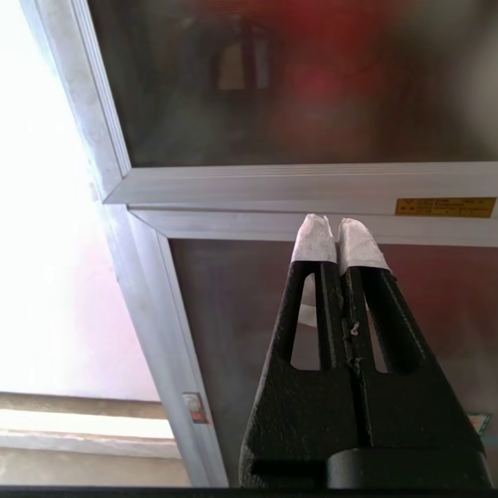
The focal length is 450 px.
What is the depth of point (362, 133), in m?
0.365
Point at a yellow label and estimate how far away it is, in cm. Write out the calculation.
Pixel: (447, 206)
Endpoints: (395, 207), (493, 207)
Size in the image = 493 - 395 = 98 px
Actual size ≈ 8.4 cm
Distance = focal length * actual size / size in the image = 450 * 8.4 / 98 = 38.6 cm
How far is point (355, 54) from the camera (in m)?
0.325
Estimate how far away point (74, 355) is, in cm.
96.0
